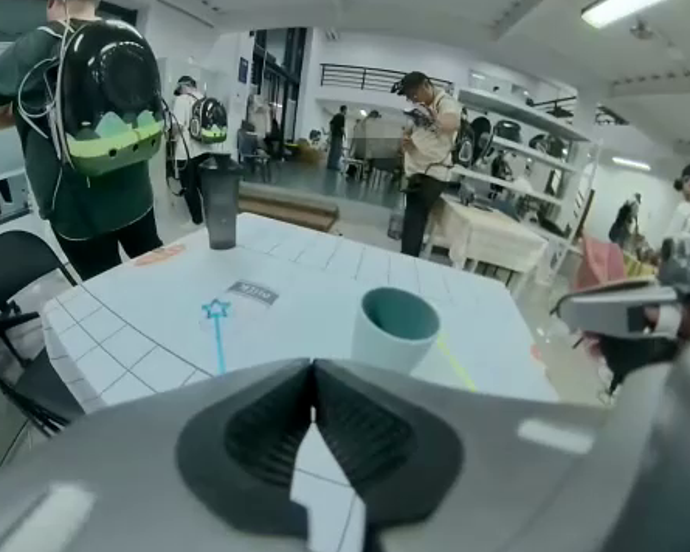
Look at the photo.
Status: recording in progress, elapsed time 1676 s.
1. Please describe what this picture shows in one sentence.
The picture shows a gripper's view of a white table holding a cup, a dark tumbler and a blue star-tipped stick, in a bright room where several people are standing, some wearing backpacks.
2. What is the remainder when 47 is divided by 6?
The remainder when 47 is divided by 6 is 5.
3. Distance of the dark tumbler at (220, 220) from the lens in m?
0.441 meters
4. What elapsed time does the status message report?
1676 s
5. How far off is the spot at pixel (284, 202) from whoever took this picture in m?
2.817 meters
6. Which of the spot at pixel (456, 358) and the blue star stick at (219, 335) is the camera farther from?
the spot at pixel (456, 358)
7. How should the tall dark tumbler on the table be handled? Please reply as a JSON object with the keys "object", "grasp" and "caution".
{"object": "tall dark tumbler", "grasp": "hold it around the sides of the body", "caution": "keep it upright in case it contains liquid"}
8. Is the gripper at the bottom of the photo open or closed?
The gripper appears to be closed or nearly closed, as its jaws meet near their tips.
